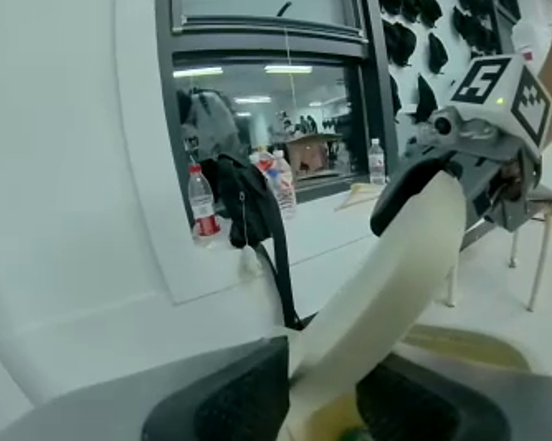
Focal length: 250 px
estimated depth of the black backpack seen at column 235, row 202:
25.5 in
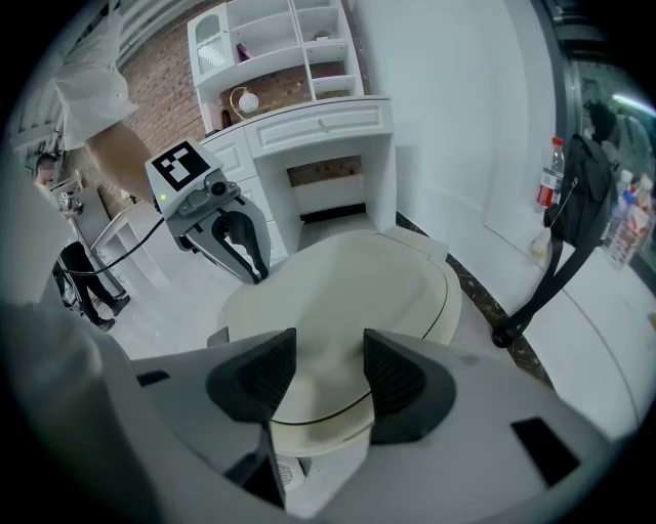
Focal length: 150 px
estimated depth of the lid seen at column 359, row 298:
5.0 in
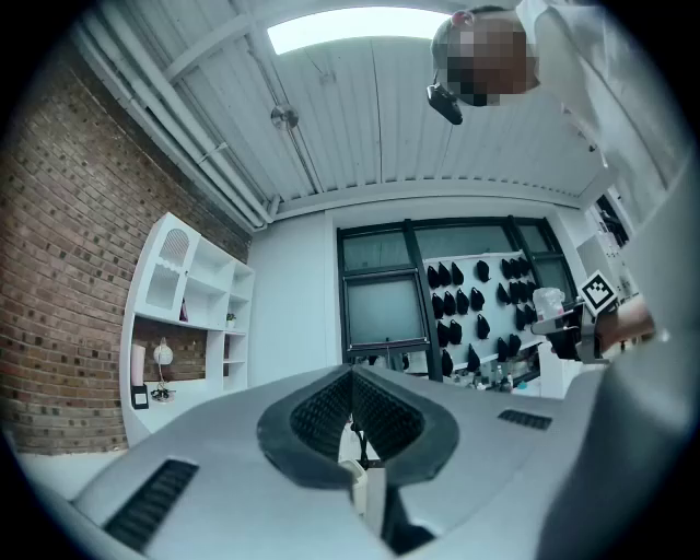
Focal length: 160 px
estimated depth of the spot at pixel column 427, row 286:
70.5 in
